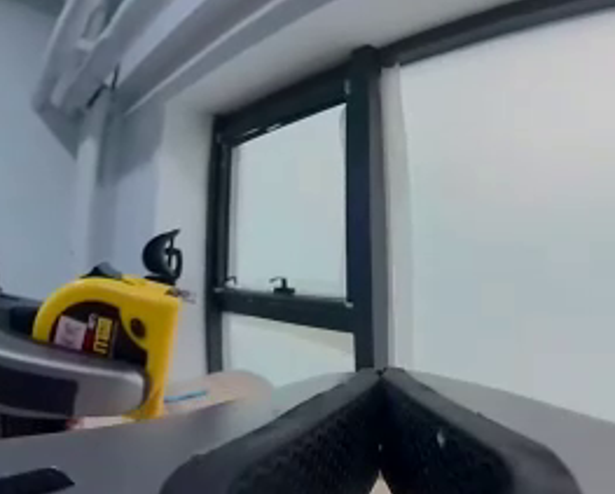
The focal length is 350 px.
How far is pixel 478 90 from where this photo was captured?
873 mm

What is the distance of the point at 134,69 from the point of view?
1.68m

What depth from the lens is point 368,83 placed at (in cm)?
104.0

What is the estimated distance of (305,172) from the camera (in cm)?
133.9

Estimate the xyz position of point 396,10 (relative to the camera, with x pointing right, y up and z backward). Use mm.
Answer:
(230, 669, -844)

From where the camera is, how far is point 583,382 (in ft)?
2.28

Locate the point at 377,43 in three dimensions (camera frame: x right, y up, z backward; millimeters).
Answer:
(211, 667, -1026)

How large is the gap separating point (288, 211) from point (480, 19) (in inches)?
38.21

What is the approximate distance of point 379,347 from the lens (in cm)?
104.3

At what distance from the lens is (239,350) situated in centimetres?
163.7

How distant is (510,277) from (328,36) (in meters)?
0.91

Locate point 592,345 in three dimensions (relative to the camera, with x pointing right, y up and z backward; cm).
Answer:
(67.8, -26.4, -68.2)

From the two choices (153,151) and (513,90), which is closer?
(513,90)

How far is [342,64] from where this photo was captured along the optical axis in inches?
45.52

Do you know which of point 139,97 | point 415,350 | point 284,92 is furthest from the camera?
point 139,97

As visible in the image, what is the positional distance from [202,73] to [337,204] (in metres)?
0.79

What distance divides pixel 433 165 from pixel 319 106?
50.7 cm

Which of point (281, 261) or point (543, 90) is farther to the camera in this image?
point (281, 261)

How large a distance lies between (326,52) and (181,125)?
82.5cm

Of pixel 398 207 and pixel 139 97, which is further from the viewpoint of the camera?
pixel 139 97

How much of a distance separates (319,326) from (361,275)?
28.0 cm

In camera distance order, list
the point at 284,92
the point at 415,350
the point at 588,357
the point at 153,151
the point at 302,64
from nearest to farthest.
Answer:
1. the point at 588,357
2. the point at 415,350
3. the point at 302,64
4. the point at 284,92
5. the point at 153,151

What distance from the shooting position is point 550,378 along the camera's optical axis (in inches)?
29.81
